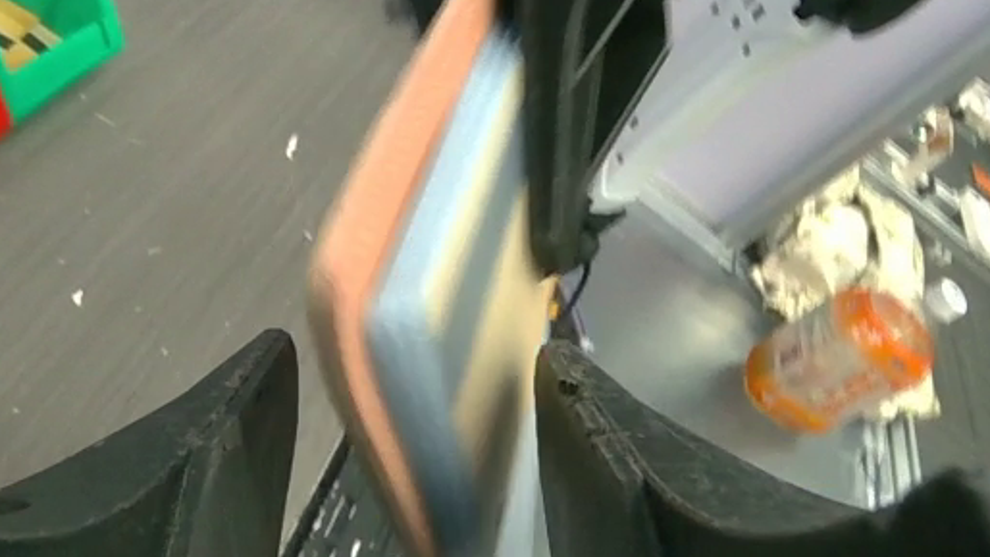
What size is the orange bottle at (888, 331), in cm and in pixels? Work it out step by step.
True span ≈ 20.7 cm
Endpoints: (755, 403), (962, 292)
Span in pixels = √((962 − 755)² + (403 − 292)²) = 235 px
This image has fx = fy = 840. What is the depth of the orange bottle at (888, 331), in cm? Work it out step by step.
Distance = focal length × true span ÷ span in pixels = 840 × 20.7 ÷ 235 = 74.0 cm
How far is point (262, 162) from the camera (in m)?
0.666
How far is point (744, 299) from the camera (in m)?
0.929
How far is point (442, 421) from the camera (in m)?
0.110
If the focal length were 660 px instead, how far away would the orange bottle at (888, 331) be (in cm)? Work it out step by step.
Distance = focal length × true span ÷ span in pixels = 660 × 20.7 ÷ 235 = 58.1 cm
